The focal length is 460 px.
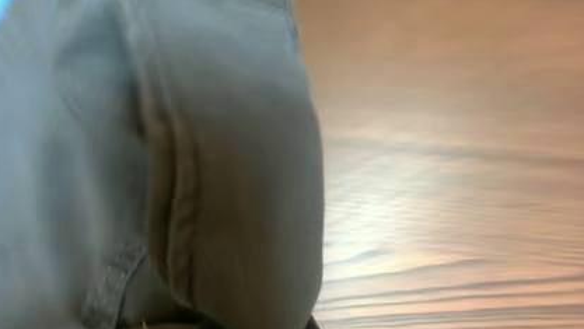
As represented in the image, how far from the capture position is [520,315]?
0.394 metres

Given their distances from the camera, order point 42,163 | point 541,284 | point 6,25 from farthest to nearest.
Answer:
point 541,284 → point 6,25 → point 42,163

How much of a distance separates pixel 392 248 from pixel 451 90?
15.0 cm

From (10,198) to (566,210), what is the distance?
44.1 centimetres

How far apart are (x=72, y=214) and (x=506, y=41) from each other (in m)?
0.392

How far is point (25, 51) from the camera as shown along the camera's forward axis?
335 millimetres

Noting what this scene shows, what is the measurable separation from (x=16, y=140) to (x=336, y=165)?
0.831 feet

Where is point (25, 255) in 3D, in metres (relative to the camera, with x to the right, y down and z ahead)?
(-0.177, 0.061, 0.293)

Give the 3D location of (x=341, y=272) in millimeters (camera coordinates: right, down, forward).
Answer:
(40, 90, 392)

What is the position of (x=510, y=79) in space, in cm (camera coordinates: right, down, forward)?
(19.6, -7.7, 41.7)

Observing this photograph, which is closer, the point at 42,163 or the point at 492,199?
the point at 42,163

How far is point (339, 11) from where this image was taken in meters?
0.419

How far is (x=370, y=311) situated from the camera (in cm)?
39.0

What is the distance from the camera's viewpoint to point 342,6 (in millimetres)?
420

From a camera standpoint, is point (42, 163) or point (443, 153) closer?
point (42, 163)

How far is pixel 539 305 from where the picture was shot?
396 mm

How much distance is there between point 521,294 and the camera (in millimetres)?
396

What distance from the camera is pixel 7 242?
0.296 metres

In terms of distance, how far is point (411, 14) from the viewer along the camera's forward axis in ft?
1.381

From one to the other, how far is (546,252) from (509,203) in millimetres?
50

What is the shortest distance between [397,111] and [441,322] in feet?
0.595

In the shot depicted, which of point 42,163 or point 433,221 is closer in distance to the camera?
point 42,163

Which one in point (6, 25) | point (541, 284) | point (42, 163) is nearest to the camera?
point (42, 163)
